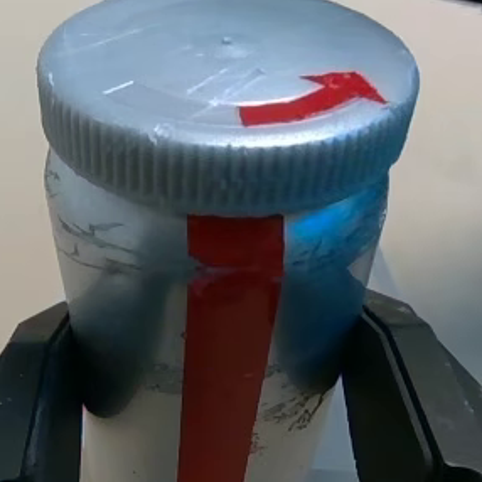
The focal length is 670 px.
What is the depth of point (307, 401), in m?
0.111
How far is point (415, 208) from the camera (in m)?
0.318
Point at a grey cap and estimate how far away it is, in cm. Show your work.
Location: (196, 96)
Opposite edges: (41, 100), (413, 100)
Size in pixels = 413 - 41 = 372 px
Real size ~ 4.8 cm
Depth = focal length * real size / size in pixels = 670 * 4.8 / 372 = 8.6 cm
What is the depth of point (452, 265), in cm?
29.3
